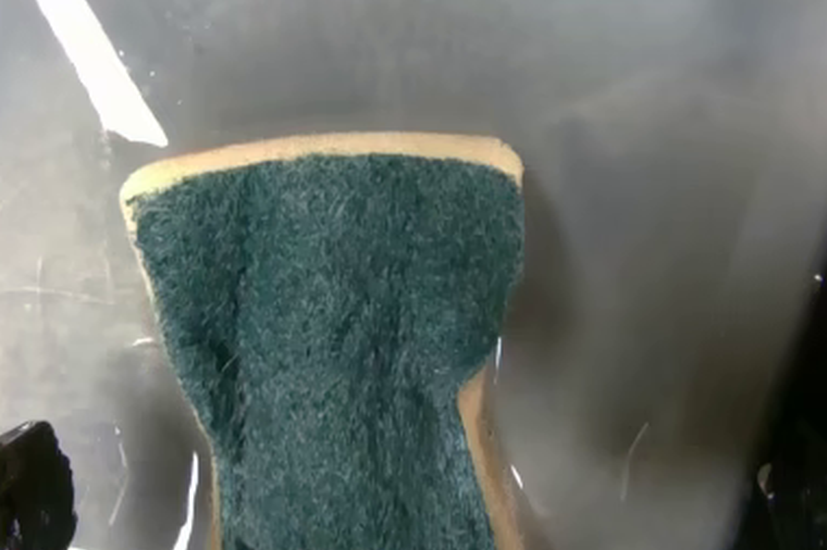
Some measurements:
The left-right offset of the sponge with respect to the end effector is 10 millimeters left.
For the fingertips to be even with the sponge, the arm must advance 6 millimeters.
